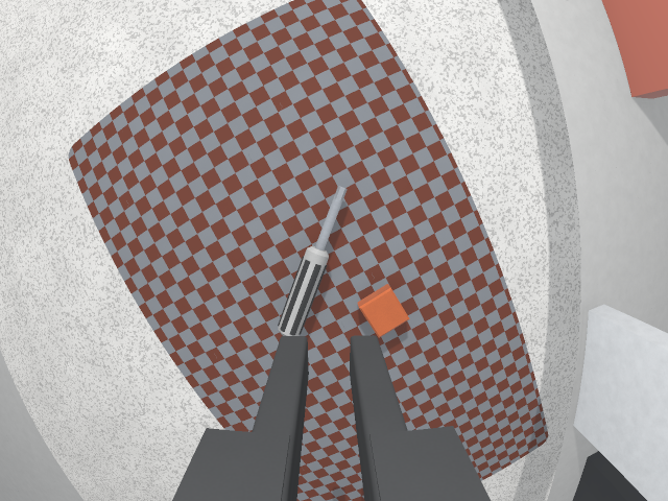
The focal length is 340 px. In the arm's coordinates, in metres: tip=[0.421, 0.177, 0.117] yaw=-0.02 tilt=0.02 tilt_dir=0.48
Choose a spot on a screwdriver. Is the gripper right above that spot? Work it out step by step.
Screwdriver: at (309, 276)
Spot straight below the gripper: (325, 276)
Error right in the picture: about -0.011 m
Error up in the picture: about 0.005 m
Picture right, in the arm's axes = (cos(yaw), sin(yaw)) = (cos(-0.02), sin(-0.02)) = (1.000, -0.020)
Picture up, in the arm's axes = (-sin(yaw), cos(yaw)) = (0.020, 1.000)
Move = error right * picture right + error up * picture up = -0.011 * (1.000, -0.020) + 0.005 * (0.020, 1.000) = (-0.011, 0.005) m
New position = tip + move = (0.421, 0.177) + (-0.011, 0.005) = (0.410, 0.182) m
Distance to move = sqrt((-0.011)^2 + 0.005^2) = 0.012 m
Lined up (within 0.02 m)? 0.012 < 0.02, so yes
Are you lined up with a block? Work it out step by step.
Block: at (383, 310)
Spot straight below the gripper: (325, 276)
Error right in the picture: about 0.046 m
Error up in the picture: about -0.025 m
Picture right, in the arm's axes = (cos(yaw), sin(yaw)) = (cos(-0.02), sin(-0.02)) = (1.000, -0.020)
Picture up, in the arm's axes = (-sin(yaw), cos(yaw)) = (0.020, 1.000)
Move = error right * picture right + error up * picture up = 0.046 * (1.000, -0.020) + (-0.025) * (0.020, 1.000) = (0.045, -0.026) m
New position = tip + move = (0.421, 0.177) + (0.045, -0.026) = (0.466, 0.151) m
Distance to move = sqrt(0.045^2 + (-0.026)^2) = 0.052 m
Lined up (within 0.02 m)? 0.052 >= 0.02, so no
